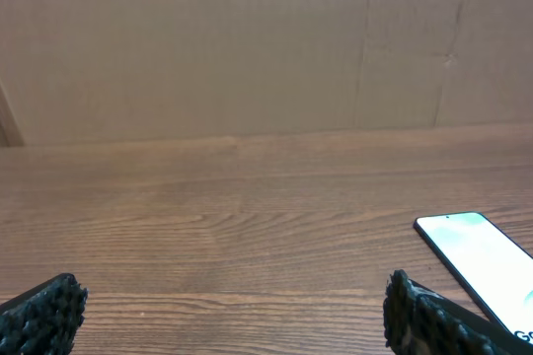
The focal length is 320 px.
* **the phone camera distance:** 0.281 m.
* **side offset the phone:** Right: 0.236 m.
